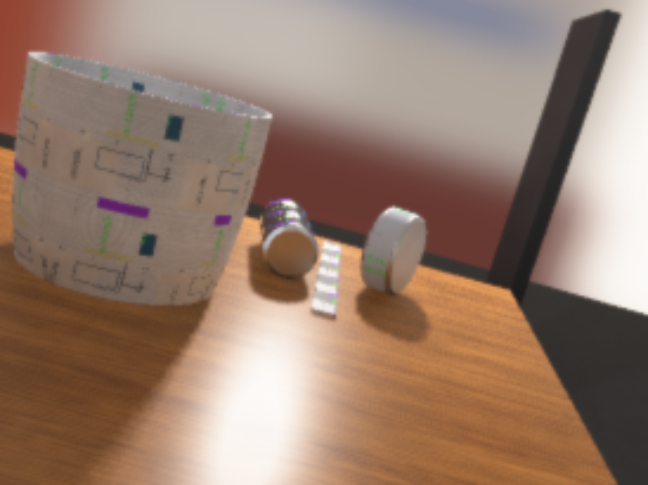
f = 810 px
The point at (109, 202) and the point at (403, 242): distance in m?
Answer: 0.312
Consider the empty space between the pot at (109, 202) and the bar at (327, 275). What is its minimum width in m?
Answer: 0.082
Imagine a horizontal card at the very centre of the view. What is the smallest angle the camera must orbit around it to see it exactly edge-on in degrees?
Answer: 12
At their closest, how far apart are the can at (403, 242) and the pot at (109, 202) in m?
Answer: 0.147
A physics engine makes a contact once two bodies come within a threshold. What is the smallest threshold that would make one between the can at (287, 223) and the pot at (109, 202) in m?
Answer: 0.059
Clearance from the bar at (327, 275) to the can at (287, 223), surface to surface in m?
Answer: 0.012
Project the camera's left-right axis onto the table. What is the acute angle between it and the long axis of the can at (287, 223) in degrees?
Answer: 84
